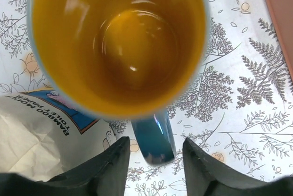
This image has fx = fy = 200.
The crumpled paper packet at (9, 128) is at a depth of 10.3 centimetres.
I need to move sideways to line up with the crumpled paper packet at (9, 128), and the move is 7.4 centimetres left.
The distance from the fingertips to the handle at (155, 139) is 3.3 centimetres.
